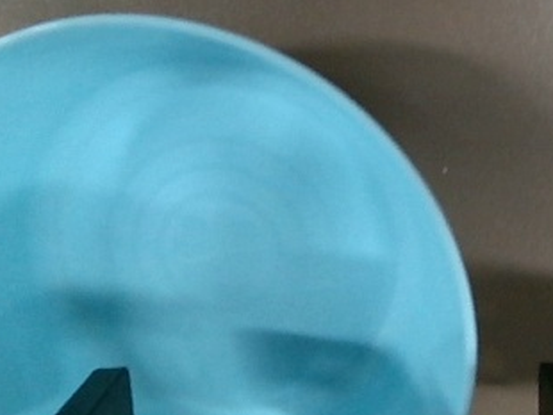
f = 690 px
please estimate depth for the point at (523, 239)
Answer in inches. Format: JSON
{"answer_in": 6.3}
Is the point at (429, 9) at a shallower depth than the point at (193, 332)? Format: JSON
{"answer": true}
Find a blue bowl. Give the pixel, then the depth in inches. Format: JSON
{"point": [157, 269], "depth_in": 7.2}
